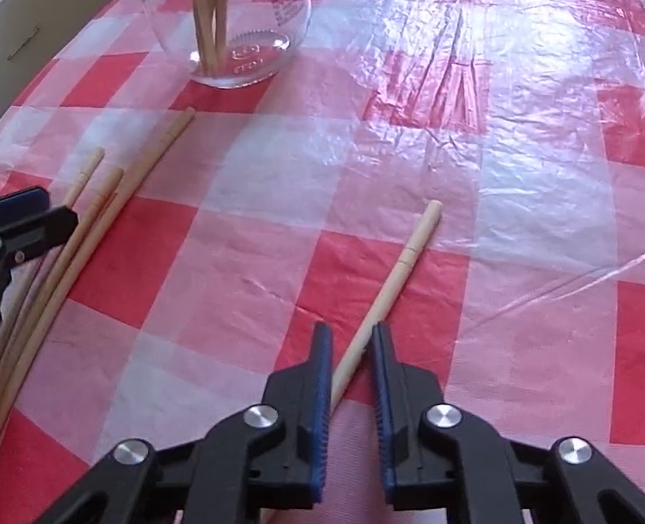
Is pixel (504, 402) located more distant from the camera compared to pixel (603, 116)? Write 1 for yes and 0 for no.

0

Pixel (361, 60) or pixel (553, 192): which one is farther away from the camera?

pixel (361, 60)

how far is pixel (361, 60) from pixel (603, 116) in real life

12.6 centimeters

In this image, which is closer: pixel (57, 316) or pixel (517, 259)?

pixel (517, 259)

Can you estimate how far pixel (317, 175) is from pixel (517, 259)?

8.5 centimeters

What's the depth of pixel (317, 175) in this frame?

16.9 centimeters

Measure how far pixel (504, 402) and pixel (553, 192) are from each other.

8.3 centimeters

